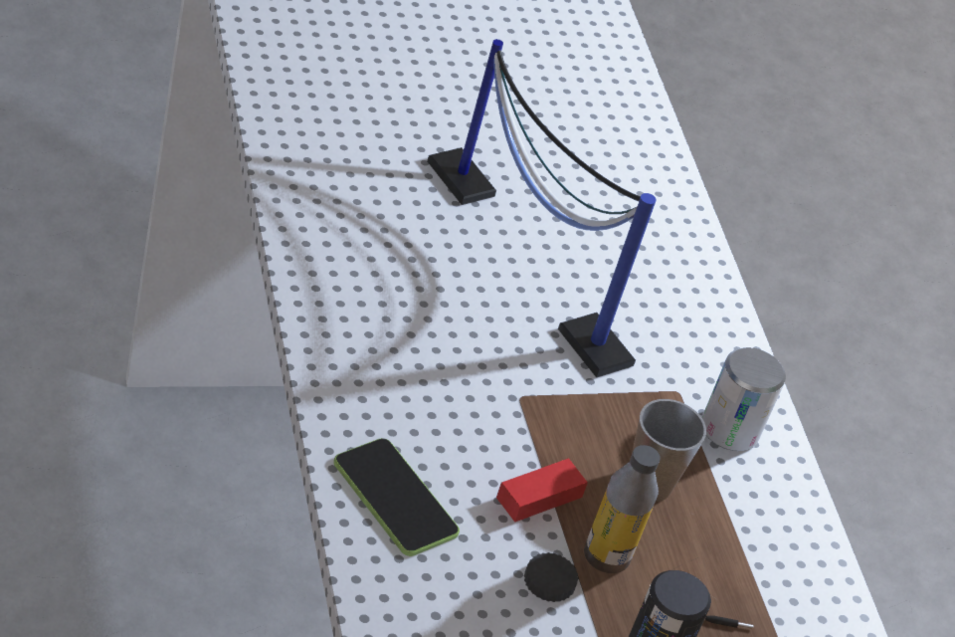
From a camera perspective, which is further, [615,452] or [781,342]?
[781,342]

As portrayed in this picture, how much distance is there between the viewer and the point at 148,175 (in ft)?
13.702

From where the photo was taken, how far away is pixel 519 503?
8.084 feet

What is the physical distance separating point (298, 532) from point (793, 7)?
204.4 cm

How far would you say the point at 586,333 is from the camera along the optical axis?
2704 mm

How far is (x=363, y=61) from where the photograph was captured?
3021mm

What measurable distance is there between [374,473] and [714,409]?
16.72 inches

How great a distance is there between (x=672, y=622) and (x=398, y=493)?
36.5cm

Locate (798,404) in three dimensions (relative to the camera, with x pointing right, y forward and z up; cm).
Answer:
(59.9, 410.8, -16.1)

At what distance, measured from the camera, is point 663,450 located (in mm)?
2472

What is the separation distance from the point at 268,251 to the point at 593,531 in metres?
0.570

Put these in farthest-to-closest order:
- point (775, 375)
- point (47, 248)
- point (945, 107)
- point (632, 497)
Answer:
point (945, 107) → point (47, 248) → point (775, 375) → point (632, 497)

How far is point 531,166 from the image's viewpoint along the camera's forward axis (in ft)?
8.960

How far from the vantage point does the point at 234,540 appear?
359.3 cm

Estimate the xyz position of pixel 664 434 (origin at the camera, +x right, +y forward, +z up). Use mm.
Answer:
(216, 2552, -134)

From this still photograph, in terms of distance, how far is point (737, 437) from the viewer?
8.575ft

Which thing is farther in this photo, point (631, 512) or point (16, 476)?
point (16, 476)
